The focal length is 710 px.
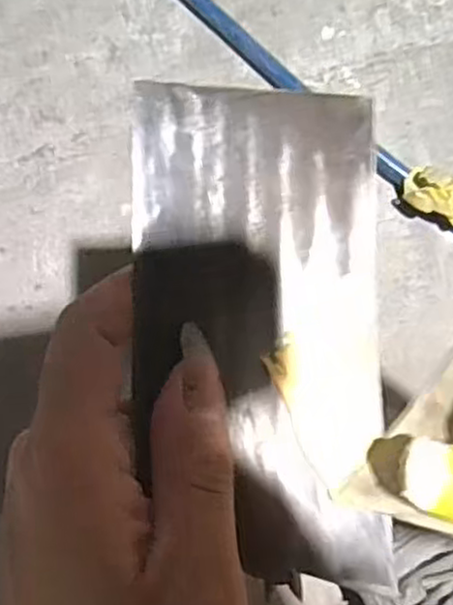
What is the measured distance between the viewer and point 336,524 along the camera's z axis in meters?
0.209

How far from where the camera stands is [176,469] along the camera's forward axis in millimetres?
187

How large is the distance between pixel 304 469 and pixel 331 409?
19 millimetres

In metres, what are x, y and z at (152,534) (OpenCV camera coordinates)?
(-0.019, 0.058, 0.179)

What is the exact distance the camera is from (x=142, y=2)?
19.21 inches

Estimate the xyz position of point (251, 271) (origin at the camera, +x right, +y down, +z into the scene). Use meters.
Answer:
(0.007, -0.009, 0.210)

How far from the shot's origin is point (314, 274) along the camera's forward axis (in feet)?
0.709

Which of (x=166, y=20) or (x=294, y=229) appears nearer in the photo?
(x=294, y=229)

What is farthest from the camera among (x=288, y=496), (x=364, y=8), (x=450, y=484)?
(x=364, y=8)

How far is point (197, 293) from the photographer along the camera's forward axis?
0.207 m

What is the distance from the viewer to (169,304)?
0.204 metres

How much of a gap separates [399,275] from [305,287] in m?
0.284

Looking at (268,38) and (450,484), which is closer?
(450,484)

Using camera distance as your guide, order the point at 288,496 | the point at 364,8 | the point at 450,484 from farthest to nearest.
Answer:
the point at 364,8, the point at 288,496, the point at 450,484

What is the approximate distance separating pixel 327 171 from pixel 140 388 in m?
0.086

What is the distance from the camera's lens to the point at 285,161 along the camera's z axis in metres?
0.213

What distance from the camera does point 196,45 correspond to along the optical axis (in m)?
0.485

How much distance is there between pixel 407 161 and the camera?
0.481m

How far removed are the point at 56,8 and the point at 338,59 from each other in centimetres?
20.1

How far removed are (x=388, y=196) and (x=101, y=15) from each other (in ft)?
0.774

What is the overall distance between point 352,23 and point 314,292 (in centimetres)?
33.4

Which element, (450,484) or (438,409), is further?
(438,409)

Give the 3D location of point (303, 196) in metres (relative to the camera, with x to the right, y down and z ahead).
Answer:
(0.023, -0.032, 0.216)
